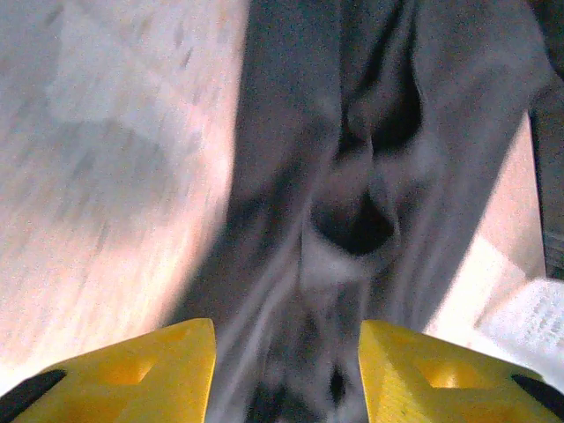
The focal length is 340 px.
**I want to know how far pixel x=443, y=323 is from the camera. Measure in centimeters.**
~33.3cm.

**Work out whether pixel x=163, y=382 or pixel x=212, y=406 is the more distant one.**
Pixel x=212, y=406.

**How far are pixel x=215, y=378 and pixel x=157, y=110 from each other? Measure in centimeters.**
~11.7cm.

